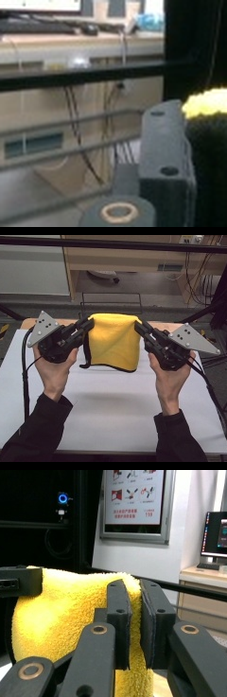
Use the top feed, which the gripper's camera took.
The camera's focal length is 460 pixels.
(1) Distance from camera to pixel 20,47: does it exceed 9 feet? (Y/N)
Solution: N.
(2) So is pixel 11,183 further from the camera than 4 feet, would you say? (Y/N)
Solution: Y.
(3) How far from the camera would you say pixel 64,145 is in feet?
Solution: Roughly 5.6 feet.
(4) farther from camera: pixel 117,37 or pixel 208,5?
Solution: Pixel 117,37.
(5) How far does pixel 51,111 lie from the point of view of this shot in feet?
Solution: Roughly 5.4 feet.
(6) What distance separates pixel 64,145 from pixel 51,111 in feet?
Solution: Roughly 0.5 feet.
